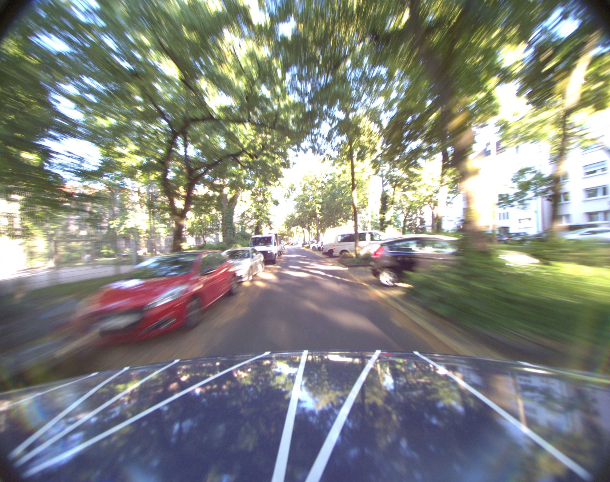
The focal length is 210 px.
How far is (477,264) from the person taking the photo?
3643mm

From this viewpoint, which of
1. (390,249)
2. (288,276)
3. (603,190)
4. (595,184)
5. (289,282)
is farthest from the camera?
(603,190)

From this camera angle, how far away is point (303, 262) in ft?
55.9

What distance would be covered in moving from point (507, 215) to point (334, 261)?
36.2m

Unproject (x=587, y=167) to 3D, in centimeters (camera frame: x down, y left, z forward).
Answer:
(-880, -3257, 2477)

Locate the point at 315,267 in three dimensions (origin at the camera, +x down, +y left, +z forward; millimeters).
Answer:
(1469, -548, 13310)

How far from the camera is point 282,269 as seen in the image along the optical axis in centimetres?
1330

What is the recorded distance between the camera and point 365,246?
47.1 feet

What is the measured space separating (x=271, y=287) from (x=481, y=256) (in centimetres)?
629

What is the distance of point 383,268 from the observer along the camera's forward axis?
647 cm

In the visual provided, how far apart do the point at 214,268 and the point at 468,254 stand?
5580mm

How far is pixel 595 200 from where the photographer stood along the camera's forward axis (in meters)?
24.2

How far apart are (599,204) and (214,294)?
40.1m

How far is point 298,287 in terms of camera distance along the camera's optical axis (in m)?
7.76

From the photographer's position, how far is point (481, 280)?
340cm

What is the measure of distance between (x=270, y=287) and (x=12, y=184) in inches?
268

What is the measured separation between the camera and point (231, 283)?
6550mm

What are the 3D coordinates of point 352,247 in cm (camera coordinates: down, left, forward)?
(28, -319, 1475)

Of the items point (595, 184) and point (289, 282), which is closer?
point (289, 282)

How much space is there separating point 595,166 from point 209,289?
4086cm

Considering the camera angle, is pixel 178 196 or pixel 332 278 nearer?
pixel 332 278

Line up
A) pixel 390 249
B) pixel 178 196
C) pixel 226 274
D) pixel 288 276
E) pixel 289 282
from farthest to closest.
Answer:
pixel 178 196 > pixel 288 276 > pixel 289 282 > pixel 390 249 > pixel 226 274

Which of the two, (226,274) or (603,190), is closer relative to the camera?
(226,274)
